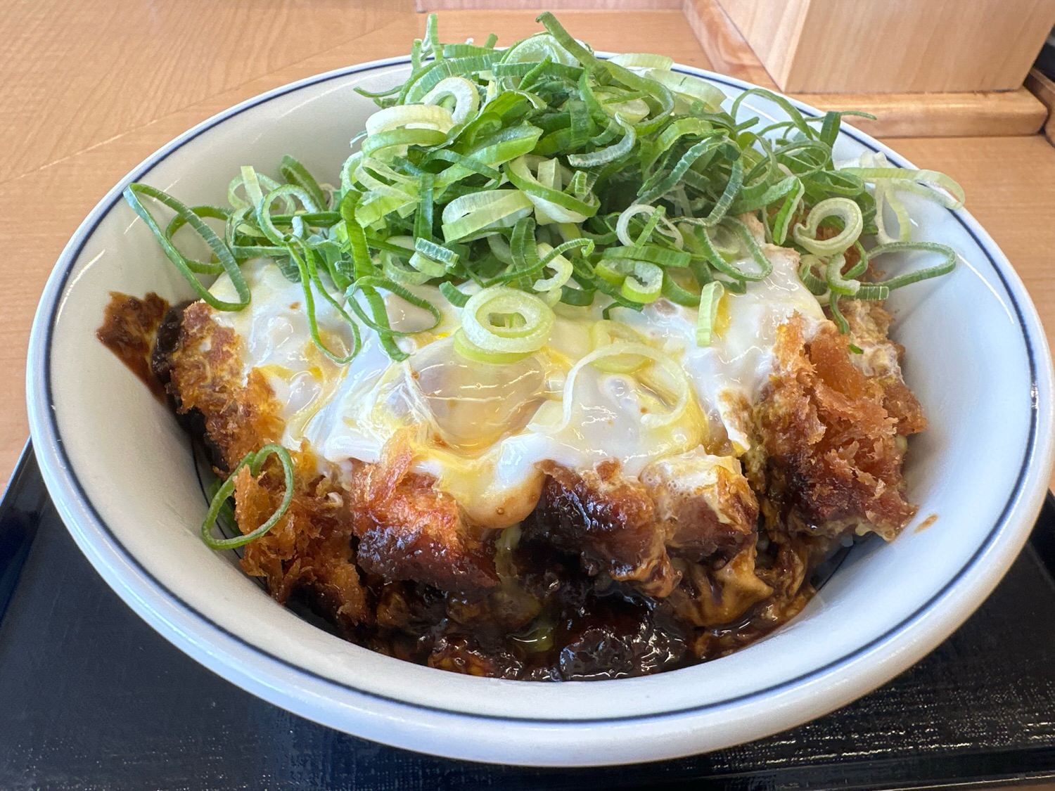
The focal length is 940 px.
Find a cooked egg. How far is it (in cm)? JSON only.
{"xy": [520, 394], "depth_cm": 15.2}
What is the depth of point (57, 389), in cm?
14.7
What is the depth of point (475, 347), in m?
0.152
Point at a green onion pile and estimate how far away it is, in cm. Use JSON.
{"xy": [555, 196], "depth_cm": 15.6}
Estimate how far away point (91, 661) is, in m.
0.158
